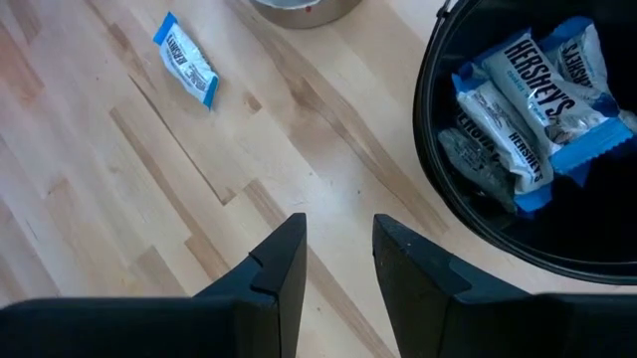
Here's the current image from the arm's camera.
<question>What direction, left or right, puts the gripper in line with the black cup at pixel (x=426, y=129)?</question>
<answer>Right.</answer>
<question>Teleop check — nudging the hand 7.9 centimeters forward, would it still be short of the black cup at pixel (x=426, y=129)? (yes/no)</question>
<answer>No.</answer>
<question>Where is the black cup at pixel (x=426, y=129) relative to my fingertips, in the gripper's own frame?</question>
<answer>3.8 centimeters right, 2.5 centimeters up, 4.6 centimeters forward.</answer>
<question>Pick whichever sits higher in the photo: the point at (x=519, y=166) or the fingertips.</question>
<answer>The point at (x=519, y=166).</answer>
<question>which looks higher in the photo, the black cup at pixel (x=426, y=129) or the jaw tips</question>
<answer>The black cup at pixel (x=426, y=129).</answer>
